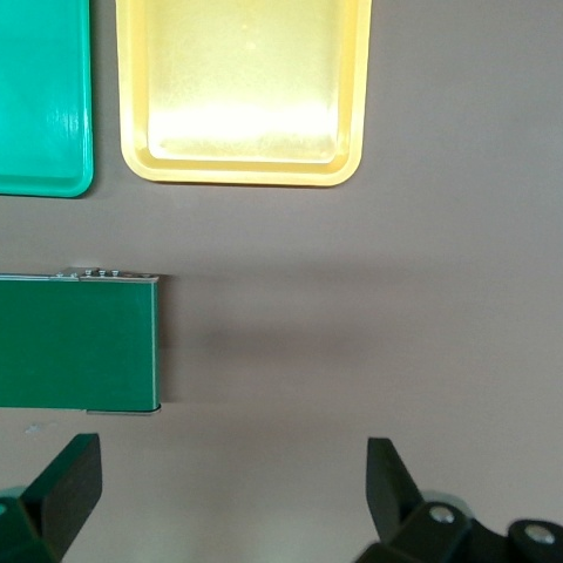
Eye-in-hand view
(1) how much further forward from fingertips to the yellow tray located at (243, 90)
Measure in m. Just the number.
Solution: 0.377
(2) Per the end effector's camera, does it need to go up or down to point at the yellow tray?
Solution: up
